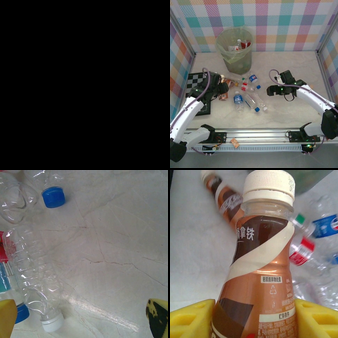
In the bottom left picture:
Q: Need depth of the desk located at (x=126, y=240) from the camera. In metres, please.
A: Its depth is about 0.186 m.
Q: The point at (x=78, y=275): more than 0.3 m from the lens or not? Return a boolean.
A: false
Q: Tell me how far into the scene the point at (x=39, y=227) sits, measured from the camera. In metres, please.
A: Close to 0.230 m.
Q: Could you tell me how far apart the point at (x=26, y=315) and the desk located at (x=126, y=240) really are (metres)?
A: Around 0.188 m.
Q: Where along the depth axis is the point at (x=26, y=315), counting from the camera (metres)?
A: 0.211 m from the camera.
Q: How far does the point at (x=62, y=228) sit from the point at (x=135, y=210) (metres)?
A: Around 0.108 m, point to point.
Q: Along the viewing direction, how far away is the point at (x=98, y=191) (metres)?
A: Approximately 0.197 m.
